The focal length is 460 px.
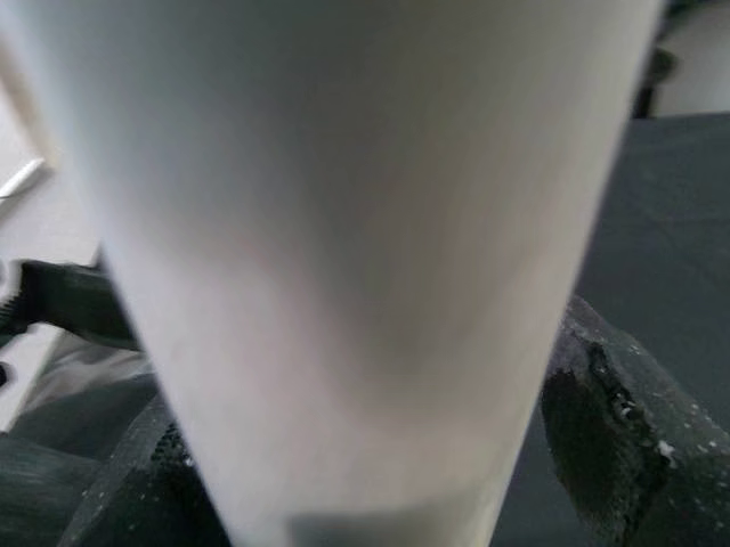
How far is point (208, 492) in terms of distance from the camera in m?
0.06

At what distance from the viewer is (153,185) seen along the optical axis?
41mm

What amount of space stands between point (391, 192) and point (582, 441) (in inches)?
2.09

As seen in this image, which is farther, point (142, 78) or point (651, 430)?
point (651, 430)

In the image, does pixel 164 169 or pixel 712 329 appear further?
pixel 712 329

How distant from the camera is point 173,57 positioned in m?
0.04

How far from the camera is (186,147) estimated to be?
38 millimetres

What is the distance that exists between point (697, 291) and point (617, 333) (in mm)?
301

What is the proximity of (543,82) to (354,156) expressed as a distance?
0.053ft

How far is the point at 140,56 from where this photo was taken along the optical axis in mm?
35

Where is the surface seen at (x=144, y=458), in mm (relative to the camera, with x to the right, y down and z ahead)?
(-30, 26, 63)

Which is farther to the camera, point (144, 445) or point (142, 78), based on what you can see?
point (144, 445)

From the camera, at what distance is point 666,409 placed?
6.2cm

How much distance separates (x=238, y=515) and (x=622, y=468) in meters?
0.05

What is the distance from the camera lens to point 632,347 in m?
0.07

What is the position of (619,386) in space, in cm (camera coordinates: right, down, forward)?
(3.6, 1.7, 6.5)

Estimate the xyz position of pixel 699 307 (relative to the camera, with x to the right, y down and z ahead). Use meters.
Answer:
(0.217, 0.025, 0.296)

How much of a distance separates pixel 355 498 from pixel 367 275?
30mm

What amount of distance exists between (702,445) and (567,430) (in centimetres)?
1.8

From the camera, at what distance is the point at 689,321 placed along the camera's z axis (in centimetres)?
28.6

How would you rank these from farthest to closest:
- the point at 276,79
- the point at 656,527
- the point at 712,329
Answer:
the point at 712,329
the point at 656,527
the point at 276,79

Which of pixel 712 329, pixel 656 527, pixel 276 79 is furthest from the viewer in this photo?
pixel 712 329

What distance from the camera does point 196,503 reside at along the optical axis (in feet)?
0.21
